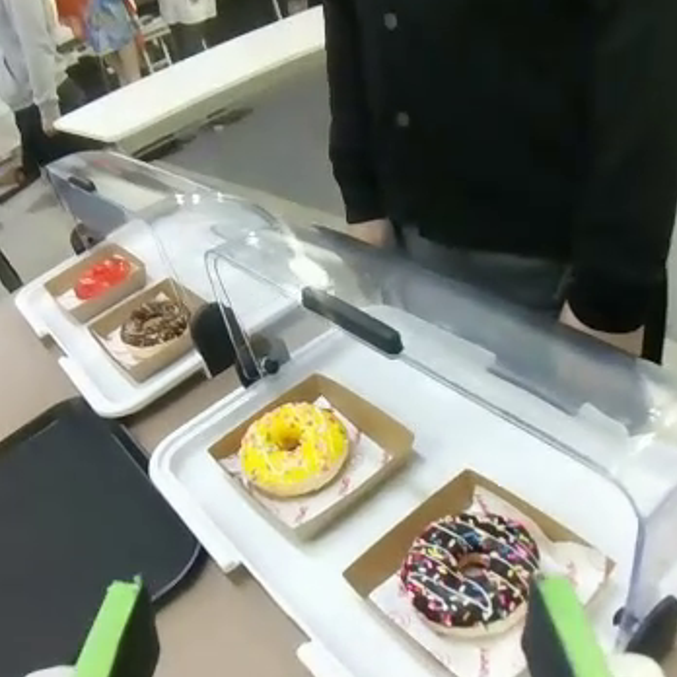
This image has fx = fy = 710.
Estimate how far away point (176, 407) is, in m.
0.77
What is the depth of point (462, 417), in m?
0.58
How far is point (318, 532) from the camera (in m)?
0.54
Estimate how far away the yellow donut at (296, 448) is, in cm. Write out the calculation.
Actual size ≈ 9.2 cm
Edge pixels: (242, 450), (349, 450)
Size in the image = 349 − 242 = 107 px
Depth = focal length × actual size ÷ size in the image = 710 × 9.2 ÷ 107 = 61.0 cm
